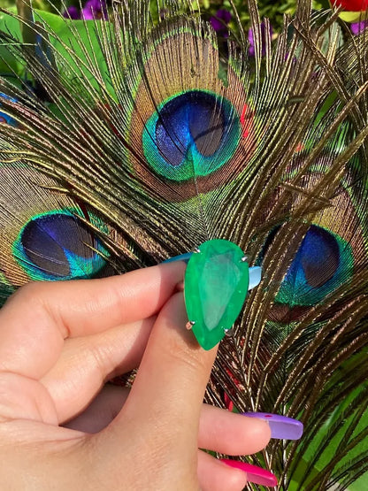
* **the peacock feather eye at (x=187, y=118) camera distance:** 263 millimetres.
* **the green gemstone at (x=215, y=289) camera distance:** 199 millimetres.
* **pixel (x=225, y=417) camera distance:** 225 millimetres.
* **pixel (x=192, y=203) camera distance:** 257 millimetres.
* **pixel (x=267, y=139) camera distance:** 249 millimetres.
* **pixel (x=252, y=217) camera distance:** 240 millimetres.
